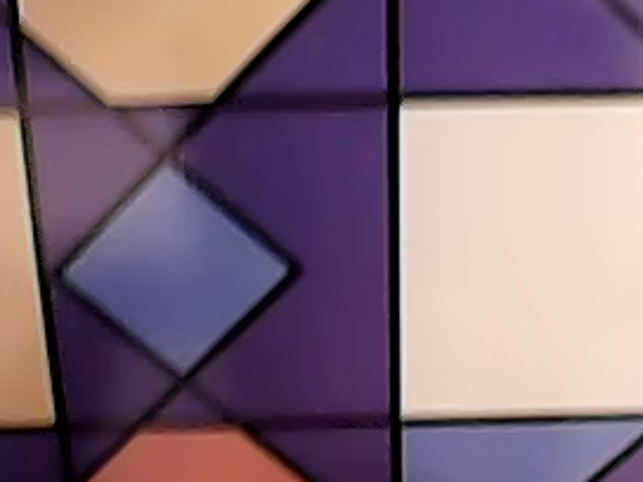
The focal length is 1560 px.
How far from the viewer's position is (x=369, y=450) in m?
0.245

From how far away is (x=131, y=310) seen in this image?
0.236m

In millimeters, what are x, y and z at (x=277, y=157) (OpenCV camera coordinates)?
(-6, -12, 224)

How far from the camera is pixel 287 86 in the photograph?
0.719 ft

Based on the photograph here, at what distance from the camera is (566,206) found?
226 millimetres

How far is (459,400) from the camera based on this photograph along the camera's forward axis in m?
0.240

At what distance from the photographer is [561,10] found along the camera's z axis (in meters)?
0.214

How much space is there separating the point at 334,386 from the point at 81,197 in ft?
0.159

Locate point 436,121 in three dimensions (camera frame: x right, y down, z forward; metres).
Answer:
(0.016, -0.017, 0.221)

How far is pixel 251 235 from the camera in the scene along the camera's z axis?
0.229m

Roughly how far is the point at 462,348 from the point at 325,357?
2.1 cm

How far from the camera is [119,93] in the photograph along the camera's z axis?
0.724 ft

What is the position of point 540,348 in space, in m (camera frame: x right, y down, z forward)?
(0.033, 0.016, 0.236)

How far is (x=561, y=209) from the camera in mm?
226

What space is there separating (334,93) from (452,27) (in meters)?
0.019

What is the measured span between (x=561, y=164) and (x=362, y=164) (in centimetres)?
2.9

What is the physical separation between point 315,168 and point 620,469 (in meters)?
0.071
